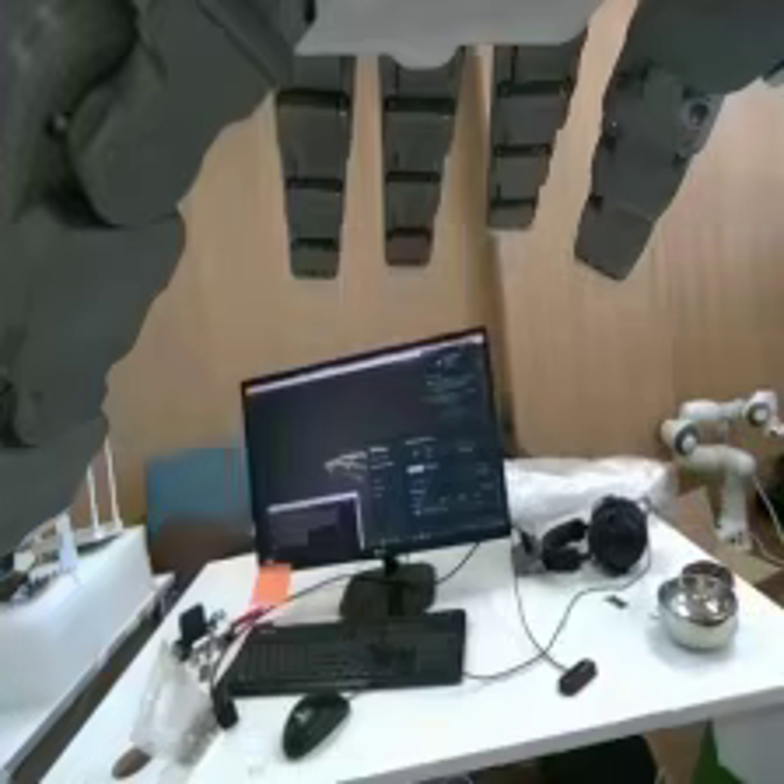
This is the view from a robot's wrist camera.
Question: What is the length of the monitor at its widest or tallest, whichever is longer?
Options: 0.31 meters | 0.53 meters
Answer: 0.53 meters

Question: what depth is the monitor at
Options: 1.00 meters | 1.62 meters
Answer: 1.00 meters

